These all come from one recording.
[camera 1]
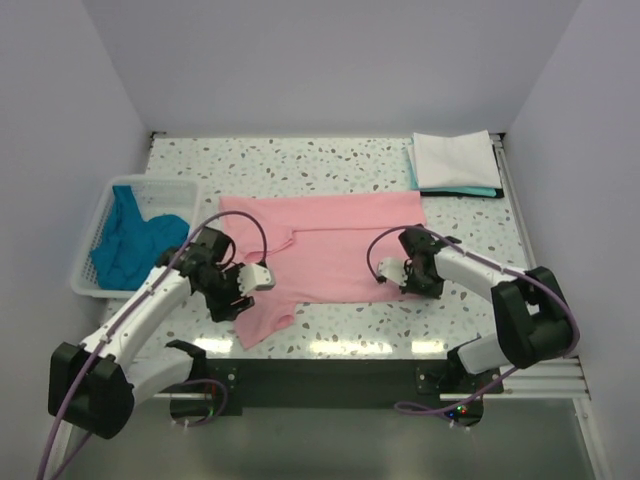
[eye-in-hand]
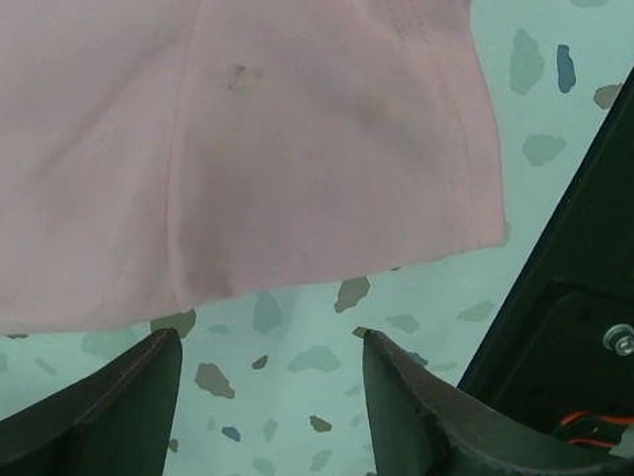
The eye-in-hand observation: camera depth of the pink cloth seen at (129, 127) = 17.6 centimetres
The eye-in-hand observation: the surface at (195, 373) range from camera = 22.2 centimetres
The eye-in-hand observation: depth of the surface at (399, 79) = 17.9 centimetres
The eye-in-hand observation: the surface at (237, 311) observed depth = 21.1 centimetres
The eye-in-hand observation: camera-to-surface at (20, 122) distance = 17.1 centimetres
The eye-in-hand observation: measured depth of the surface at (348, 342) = 22.3 centimetres
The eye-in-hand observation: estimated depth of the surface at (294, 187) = 19.1 centimetres
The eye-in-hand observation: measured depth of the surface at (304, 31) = 16.9 centimetres
